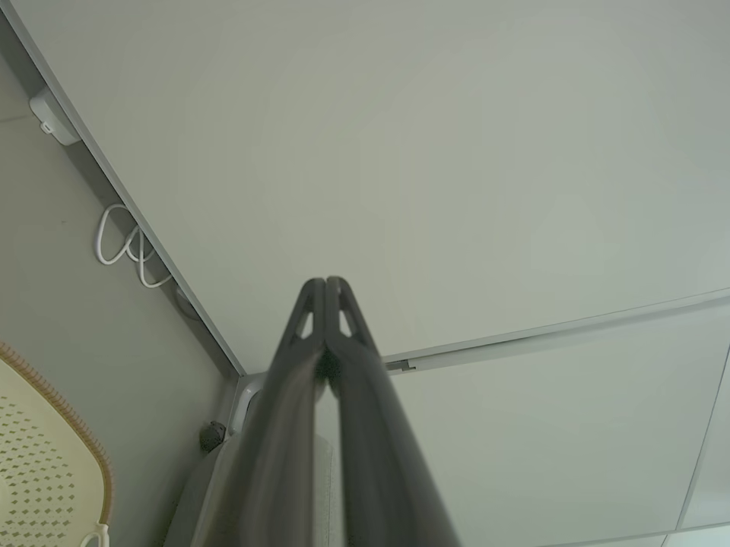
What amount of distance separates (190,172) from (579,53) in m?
0.669

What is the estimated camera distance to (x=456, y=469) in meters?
1.178

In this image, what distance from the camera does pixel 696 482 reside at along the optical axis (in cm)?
120.3

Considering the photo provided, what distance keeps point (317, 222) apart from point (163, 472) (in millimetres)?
577

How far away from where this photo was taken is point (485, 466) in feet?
3.823

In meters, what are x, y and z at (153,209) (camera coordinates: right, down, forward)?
(-0.410, -0.126, 0.690)

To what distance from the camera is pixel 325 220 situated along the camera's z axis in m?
0.718

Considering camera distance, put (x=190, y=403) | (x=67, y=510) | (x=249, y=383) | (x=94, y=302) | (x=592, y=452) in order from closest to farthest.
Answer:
(x=67, y=510) → (x=94, y=302) → (x=190, y=403) → (x=249, y=383) → (x=592, y=452)

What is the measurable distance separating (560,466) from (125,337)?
4.056 feet

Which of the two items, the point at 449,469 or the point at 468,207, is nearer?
the point at 468,207

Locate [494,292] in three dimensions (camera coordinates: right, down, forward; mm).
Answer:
(281, 41, 830)

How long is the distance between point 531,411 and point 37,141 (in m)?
1.248

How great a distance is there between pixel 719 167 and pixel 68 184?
1172 mm

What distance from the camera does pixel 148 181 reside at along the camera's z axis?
658mm

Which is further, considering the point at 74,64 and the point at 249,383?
the point at 249,383

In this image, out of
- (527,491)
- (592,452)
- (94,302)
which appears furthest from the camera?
(527,491)

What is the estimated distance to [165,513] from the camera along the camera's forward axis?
0.681 m

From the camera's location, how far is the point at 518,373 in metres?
0.940

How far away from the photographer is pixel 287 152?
0.639m

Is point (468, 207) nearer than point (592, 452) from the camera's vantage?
Yes

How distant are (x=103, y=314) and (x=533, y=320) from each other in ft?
2.922

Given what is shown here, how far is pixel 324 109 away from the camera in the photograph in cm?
60.3

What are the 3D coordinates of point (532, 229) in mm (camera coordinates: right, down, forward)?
(324, -87, 741)
